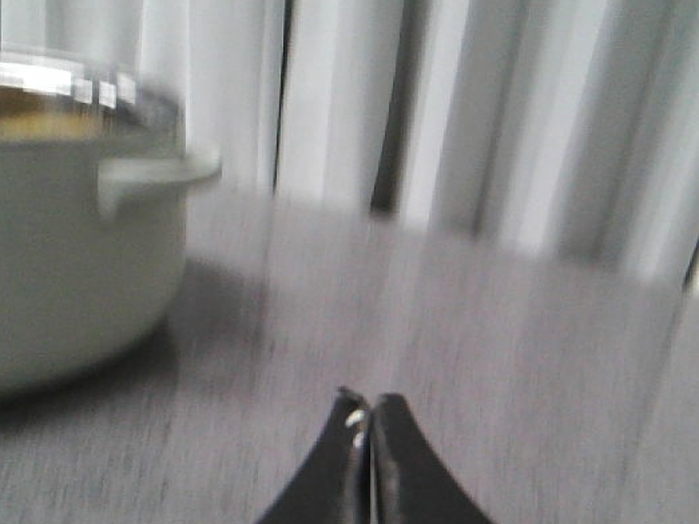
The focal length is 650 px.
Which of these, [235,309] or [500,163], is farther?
[500,163]

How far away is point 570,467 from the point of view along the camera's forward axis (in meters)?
0.357

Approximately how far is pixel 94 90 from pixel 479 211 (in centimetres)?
41.3

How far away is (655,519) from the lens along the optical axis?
326 mm

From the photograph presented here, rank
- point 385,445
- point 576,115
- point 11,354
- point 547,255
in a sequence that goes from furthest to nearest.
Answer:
point 547,255 > point 576,115 > point 11,354 > point 385,445

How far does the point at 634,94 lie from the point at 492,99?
137 mm

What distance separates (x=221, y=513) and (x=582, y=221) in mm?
516

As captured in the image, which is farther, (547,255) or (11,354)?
(547,255)

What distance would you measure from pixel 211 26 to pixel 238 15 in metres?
0.033

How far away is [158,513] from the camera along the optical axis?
0.940 ft

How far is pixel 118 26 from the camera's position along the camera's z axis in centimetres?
76.2

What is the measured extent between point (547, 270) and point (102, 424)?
45.9cm

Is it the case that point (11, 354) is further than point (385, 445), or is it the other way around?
point (11, 354)

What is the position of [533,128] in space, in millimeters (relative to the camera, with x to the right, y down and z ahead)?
(187, -135, 659)

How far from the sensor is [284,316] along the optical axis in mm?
476

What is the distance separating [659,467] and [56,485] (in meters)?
0.313

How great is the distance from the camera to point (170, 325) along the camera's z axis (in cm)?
43.9

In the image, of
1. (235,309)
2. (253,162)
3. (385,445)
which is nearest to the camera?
(385,445)

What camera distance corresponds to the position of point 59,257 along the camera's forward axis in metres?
0.313

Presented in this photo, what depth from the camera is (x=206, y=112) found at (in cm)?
73.3

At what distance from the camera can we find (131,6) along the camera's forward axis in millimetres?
751

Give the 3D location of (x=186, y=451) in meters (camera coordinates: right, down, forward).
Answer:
(-0.080, 0.093, 0.326)

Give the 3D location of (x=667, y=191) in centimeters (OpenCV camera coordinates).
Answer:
(31.1, -6.9, 63.4)
